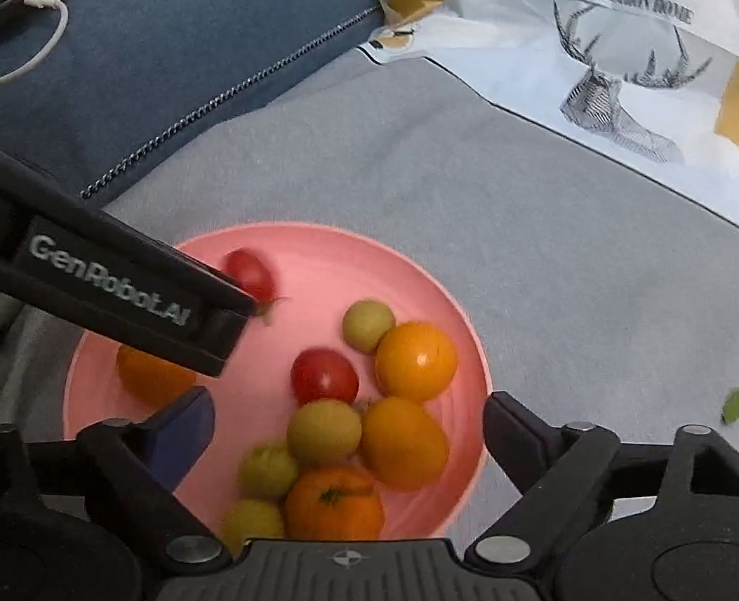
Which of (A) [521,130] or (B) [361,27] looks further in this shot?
(B) [361,27]

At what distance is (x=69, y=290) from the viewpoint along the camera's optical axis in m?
0.080

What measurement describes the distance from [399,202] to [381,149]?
5.5cm

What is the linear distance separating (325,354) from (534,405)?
0.110m

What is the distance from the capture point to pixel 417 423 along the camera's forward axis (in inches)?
8.51

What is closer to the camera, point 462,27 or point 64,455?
point 64,455

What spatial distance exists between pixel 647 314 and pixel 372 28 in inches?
15.88

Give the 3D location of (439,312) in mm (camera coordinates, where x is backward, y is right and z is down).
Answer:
(-265, 35, 6)

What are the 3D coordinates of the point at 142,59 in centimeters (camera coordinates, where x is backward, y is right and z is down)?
(-28.2, -14.2, -15.0)

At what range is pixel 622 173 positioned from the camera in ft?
1.266

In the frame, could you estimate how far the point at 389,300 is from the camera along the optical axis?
27.7 centimetres

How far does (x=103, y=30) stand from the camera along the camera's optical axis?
0.251 m

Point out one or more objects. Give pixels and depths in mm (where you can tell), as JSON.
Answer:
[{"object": "pink plate", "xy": [453, 315], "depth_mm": 260}, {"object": "red tomato", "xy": [323, 376], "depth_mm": 231}, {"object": "small green leaf scrap", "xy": [734, 405], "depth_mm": 256}, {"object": "lone orange", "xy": [151, 376], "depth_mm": 224}, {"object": "white cloth", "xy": [669, 83], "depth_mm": 447}, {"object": "white cable", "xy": [25, 67]}]

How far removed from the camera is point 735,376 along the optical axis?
0.269 m

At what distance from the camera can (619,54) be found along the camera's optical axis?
46.0 centimetres

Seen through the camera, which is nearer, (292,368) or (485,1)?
(292,368)

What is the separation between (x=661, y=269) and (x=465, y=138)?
17.9 cm

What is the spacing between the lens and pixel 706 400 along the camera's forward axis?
0.851ft
